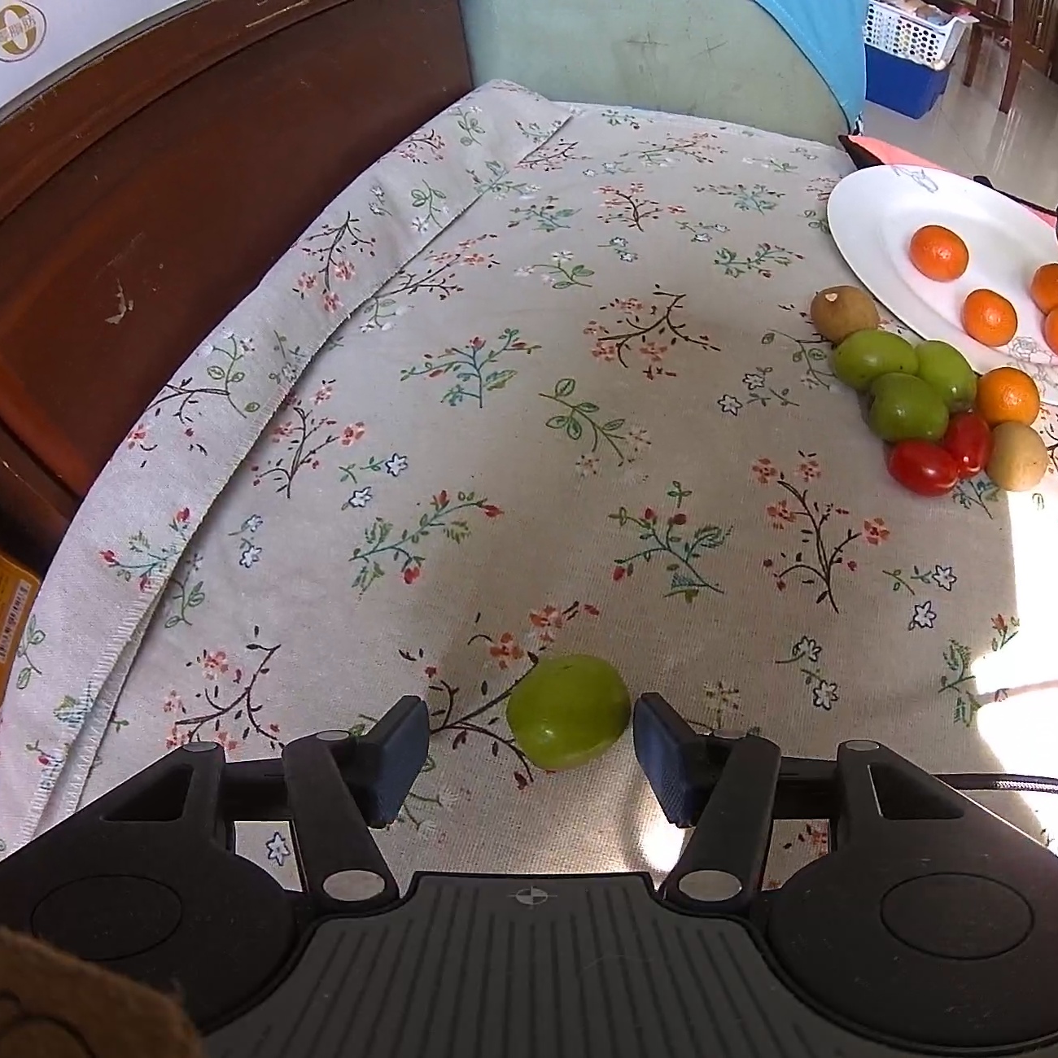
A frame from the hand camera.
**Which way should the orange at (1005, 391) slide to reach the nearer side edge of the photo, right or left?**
right

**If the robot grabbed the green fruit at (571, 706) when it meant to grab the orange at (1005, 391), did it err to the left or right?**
left

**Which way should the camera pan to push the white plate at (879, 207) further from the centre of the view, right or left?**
left

